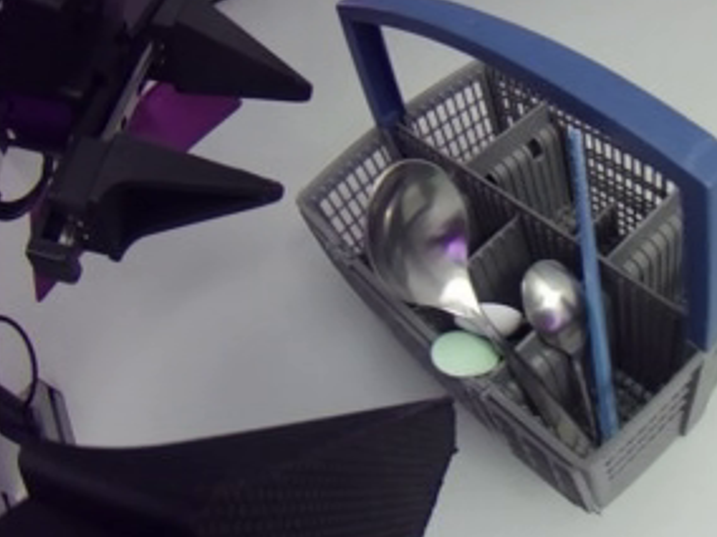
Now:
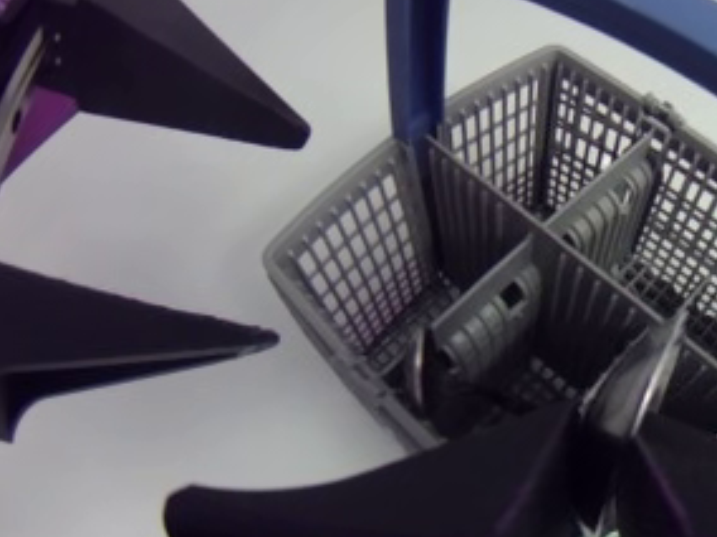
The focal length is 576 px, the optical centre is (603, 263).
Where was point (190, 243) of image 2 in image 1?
[265, 236]
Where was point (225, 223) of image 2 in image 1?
[291, 220]
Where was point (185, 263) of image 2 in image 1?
[262, 250]
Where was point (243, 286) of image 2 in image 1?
[303, 259]
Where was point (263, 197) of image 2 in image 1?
hidden
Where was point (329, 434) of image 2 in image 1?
[358, 349]
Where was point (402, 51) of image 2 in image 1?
[365, 70]
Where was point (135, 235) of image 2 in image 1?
[224, 237]
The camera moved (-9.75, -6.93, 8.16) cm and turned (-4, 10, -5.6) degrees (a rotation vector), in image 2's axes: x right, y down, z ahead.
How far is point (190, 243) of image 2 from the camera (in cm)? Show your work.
Match in image 1: (265, 236)
Lens distortion: too large to triangulate
Estimated depth ≈ 28.6 cm
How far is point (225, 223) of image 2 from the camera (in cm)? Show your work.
Match in image 1: (291, 220)
Lens distortion: too large to triangulate
Estimated depth ≈ 29.6 cm
